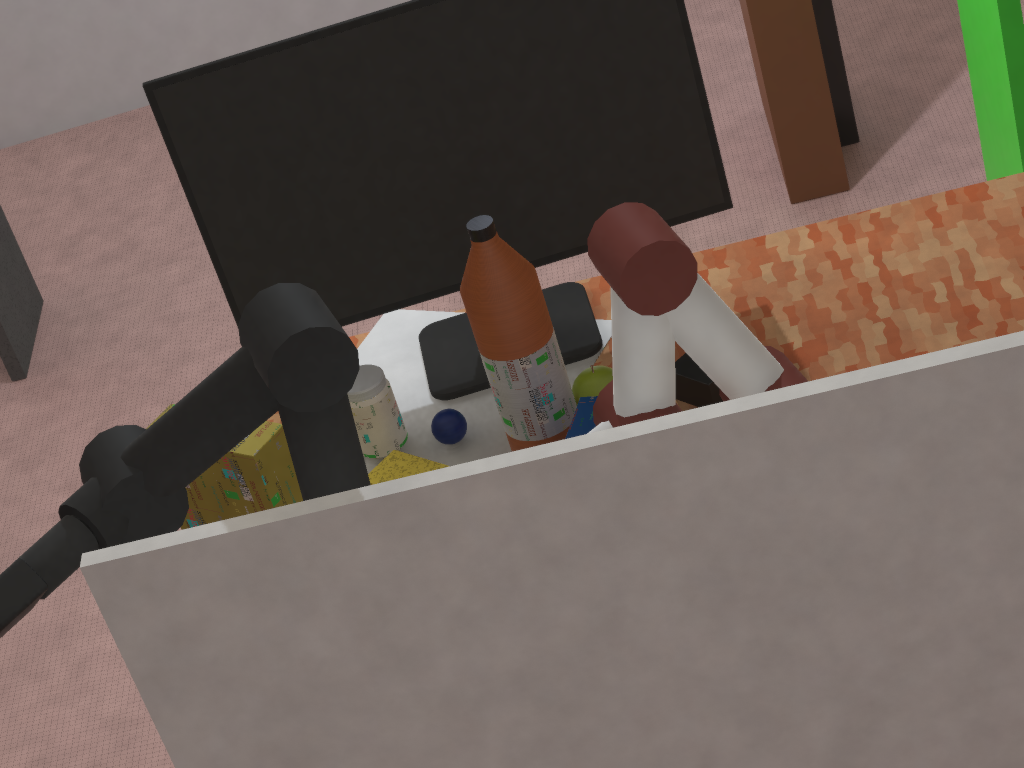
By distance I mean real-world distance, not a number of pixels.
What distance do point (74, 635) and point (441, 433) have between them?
1597 millimetres

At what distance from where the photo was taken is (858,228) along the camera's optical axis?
2.922m

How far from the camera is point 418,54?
267.6 centimetres

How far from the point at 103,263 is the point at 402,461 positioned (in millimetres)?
2627

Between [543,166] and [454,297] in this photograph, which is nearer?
[543,166]

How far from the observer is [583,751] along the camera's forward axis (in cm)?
223.4

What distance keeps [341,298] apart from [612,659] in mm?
816

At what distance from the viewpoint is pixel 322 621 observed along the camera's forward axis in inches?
83.74

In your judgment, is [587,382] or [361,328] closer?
[587,382]

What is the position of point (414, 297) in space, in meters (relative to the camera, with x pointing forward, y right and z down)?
(2.852, -0.119, -0.106)

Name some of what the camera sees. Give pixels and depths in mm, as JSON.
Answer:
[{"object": "jar", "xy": [376, 413], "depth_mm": 2742}, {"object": "ball", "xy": [449, 426], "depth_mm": 2742}]

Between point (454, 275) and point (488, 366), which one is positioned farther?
point (454, 275)

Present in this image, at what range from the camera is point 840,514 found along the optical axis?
6.836ft

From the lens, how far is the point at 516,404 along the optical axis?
263.8cm

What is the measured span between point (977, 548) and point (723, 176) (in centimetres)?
83.1

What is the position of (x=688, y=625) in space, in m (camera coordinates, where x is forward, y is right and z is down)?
(2.149, 0.162, 0.222)

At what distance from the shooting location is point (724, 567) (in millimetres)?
2112

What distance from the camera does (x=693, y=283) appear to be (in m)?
2.212
